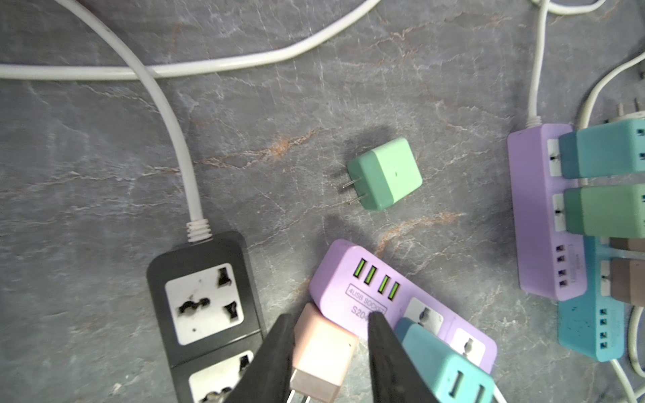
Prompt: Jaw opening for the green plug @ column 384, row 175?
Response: 51 mm

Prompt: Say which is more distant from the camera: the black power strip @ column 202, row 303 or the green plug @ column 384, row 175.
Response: the green plug

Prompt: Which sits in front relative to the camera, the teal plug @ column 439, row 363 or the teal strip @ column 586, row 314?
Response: the teal plug

